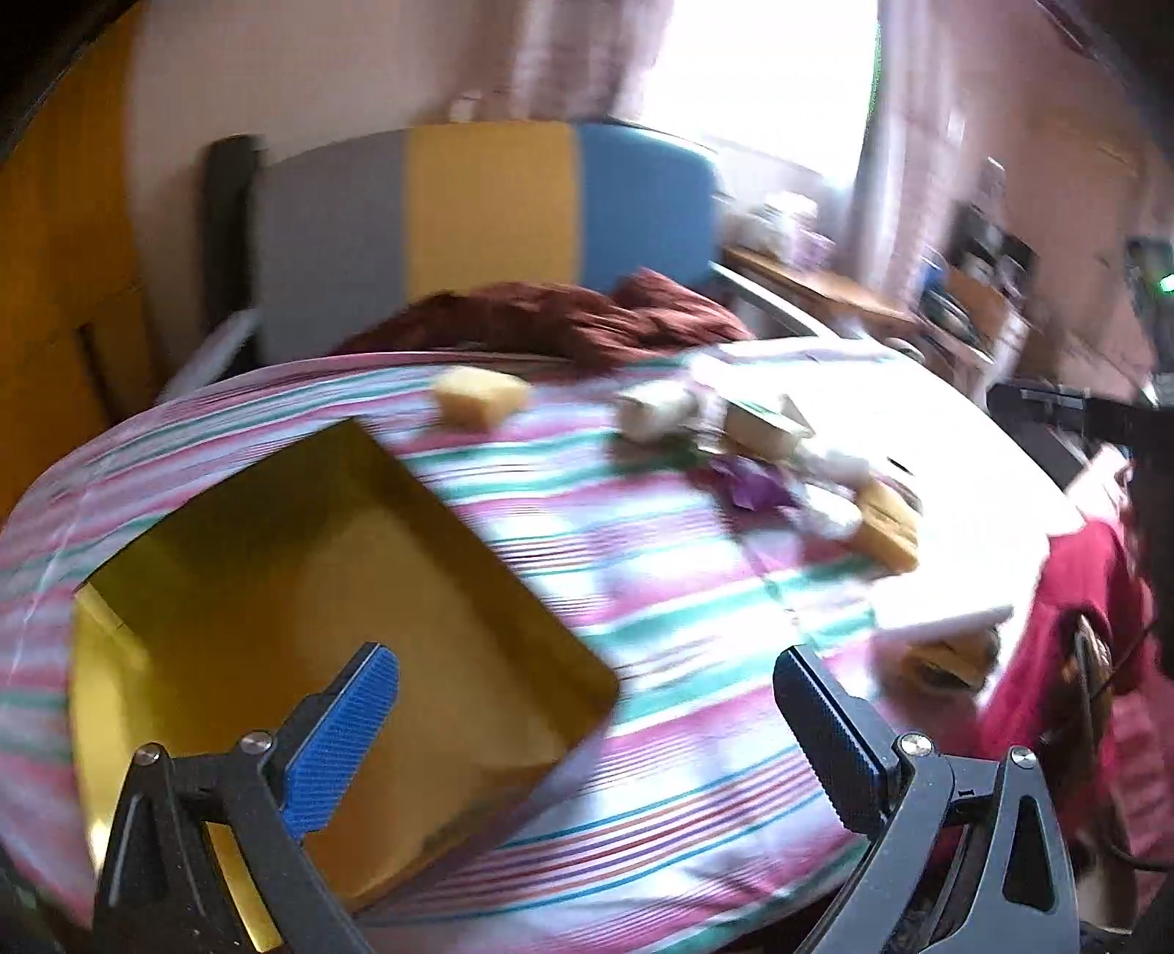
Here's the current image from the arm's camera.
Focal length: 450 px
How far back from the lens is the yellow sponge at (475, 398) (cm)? 34.6
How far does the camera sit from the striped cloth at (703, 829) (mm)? 158
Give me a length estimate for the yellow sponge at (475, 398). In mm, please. 79
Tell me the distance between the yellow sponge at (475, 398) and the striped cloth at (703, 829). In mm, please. 329
